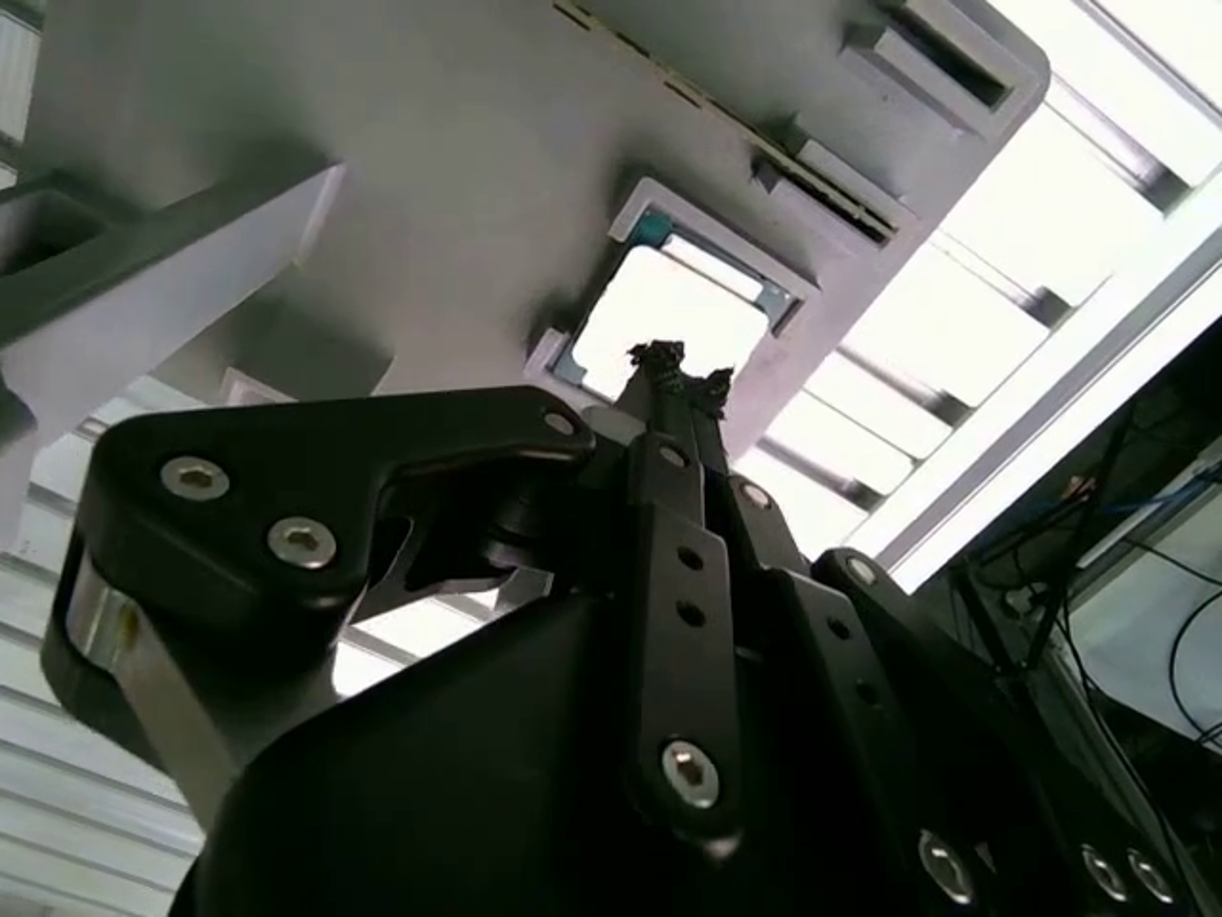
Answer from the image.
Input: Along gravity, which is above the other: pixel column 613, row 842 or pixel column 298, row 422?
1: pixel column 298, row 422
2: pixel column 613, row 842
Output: 2: pixel column 613, row 842
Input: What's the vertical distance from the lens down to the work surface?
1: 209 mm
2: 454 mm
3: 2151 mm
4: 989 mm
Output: 1: 209 mm
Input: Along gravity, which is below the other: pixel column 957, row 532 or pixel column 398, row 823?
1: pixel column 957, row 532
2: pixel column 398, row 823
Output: 1: pixel column 957, row 532
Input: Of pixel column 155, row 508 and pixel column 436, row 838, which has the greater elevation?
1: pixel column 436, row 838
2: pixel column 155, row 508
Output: 1: pixel column 436, row 838
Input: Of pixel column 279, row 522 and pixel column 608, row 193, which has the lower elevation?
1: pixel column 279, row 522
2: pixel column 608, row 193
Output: 2: pixel column 608, row 193
